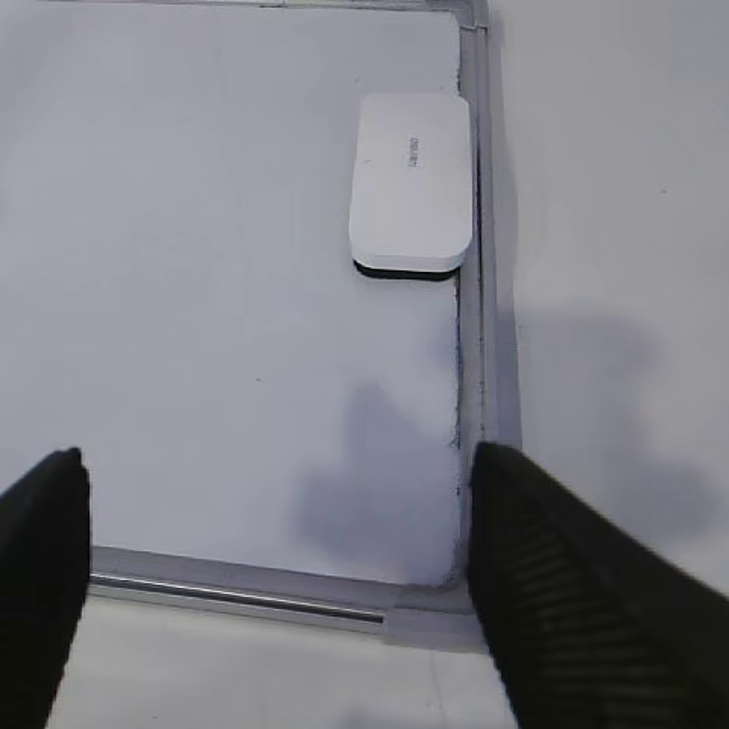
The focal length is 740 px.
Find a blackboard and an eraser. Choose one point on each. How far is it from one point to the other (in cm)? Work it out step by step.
Blackboard: pixel (473, 227), depth ≈ 41.2 cm
Eraser: pixel (412, 181), depth ≈ 40.2 cm
Difference across the image ≈ 4.2 cm
Depth difference = 41.2 − 40.2 = 1.0 cm
Total distance = √(difference across the image² + depth difference²) = √(4.2² + 1.0²) = 4.3 cm
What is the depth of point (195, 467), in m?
0.33
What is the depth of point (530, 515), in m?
0.10
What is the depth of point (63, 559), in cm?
10.6
